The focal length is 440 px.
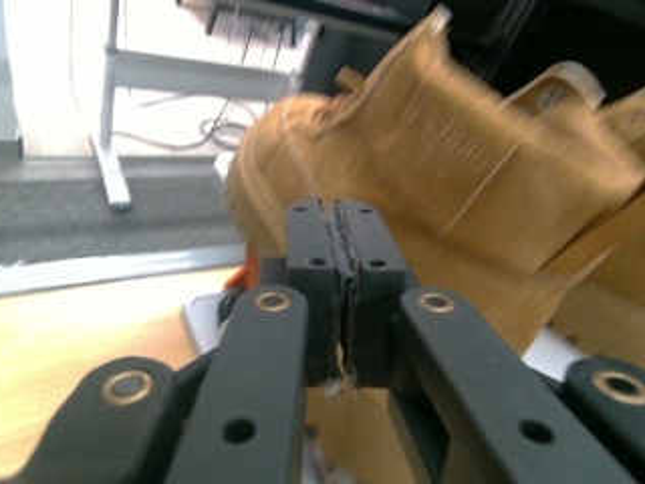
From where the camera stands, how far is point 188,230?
1467 millimetres

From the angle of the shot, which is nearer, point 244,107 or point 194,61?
point 194,61

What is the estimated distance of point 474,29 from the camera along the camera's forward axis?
4.399 ft

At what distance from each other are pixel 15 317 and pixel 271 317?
383 mm

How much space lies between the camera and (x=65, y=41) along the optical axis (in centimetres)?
172.6

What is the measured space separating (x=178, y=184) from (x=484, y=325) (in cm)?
168.1

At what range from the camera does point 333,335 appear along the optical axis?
90 millimetres

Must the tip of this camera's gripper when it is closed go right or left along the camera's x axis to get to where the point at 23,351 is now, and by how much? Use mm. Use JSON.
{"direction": "left", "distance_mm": 239}

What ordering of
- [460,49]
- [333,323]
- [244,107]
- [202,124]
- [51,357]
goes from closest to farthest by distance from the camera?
[333,323] → [51,357] → [460,49] → [202,124] → [244,107]

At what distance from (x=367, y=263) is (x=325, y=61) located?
185.9cm

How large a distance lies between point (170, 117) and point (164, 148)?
0.889 feet

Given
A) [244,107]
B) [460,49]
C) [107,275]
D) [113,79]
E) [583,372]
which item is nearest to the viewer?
[583,372]

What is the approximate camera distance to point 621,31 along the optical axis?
1.16 m

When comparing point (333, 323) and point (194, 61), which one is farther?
point (194, 61)

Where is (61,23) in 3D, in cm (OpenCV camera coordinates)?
(-104.9, -88.0, 169.2)

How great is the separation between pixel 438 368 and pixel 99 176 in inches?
65.50

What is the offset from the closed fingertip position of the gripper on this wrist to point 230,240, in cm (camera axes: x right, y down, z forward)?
(-31.8, 0.1, 139.6)

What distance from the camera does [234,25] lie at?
2.92 metres

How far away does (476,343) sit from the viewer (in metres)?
0.07

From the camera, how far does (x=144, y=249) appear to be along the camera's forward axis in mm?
1331

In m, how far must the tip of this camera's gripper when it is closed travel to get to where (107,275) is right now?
1.25

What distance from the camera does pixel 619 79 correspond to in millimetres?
1182

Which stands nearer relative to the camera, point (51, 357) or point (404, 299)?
point (404, 299)

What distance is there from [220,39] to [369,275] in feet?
10.84

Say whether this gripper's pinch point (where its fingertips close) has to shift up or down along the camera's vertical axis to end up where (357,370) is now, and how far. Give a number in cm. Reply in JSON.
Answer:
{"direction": "down", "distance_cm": 3.2}

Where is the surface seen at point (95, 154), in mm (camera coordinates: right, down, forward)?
(-844, -327, 1579)

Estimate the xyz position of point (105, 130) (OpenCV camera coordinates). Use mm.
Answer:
(-792, -409, 1553)
